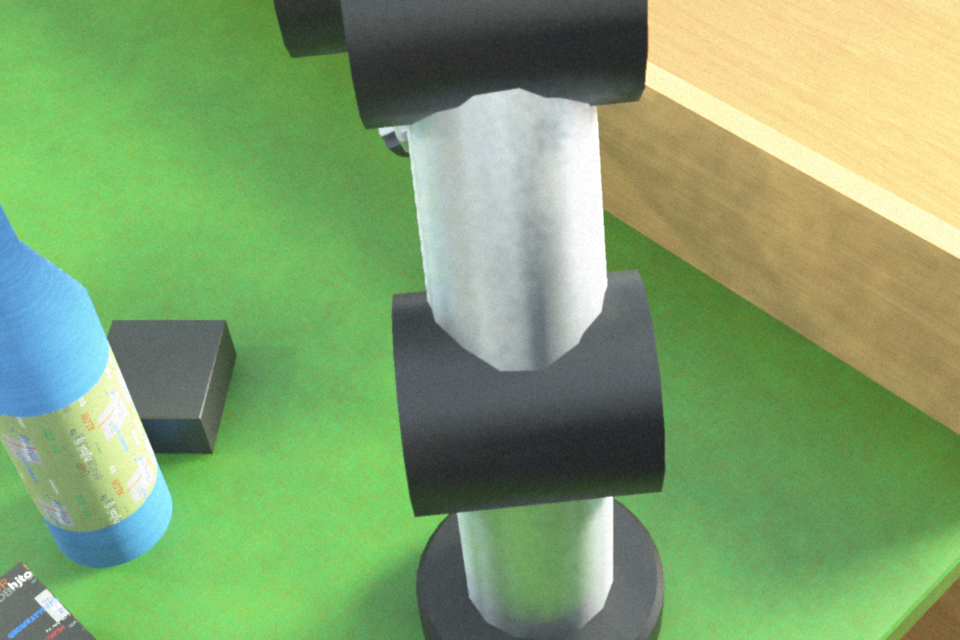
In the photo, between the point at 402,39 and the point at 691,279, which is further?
the point at 691,279

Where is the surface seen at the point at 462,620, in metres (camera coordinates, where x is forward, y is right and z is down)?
(0.761, -0.010, 0.169)

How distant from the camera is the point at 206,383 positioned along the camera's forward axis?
0.89 meters

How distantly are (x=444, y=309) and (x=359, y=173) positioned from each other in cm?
49.2

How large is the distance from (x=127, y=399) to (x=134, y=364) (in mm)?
120

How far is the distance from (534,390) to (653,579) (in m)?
0.22

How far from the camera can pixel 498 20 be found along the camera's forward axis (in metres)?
0.53

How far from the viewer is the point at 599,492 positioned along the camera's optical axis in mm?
636

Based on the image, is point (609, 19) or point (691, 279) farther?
point (691, 279)

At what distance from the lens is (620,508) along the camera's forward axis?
0.81 m

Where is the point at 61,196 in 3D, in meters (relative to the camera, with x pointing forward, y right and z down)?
(1.091, -0.338, -0.100)

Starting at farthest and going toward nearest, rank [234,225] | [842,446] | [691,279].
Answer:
[234,225] → [691,279] → [842,446]

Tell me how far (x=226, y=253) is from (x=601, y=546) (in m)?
0.44

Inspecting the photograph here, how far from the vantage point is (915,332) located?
2.774 ft

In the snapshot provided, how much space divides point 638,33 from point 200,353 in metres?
0.47

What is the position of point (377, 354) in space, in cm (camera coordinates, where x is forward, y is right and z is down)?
(95.0, -7.2, 2.4)

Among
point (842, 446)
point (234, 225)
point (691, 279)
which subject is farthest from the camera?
point (234, 225)

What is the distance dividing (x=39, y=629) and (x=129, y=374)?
0.20 metres

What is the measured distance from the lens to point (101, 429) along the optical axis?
2.515ft

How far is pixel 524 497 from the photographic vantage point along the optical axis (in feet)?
2.08

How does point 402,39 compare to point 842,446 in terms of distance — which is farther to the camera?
point 842,446

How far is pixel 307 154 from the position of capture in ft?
3.62

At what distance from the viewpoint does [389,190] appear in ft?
3.50
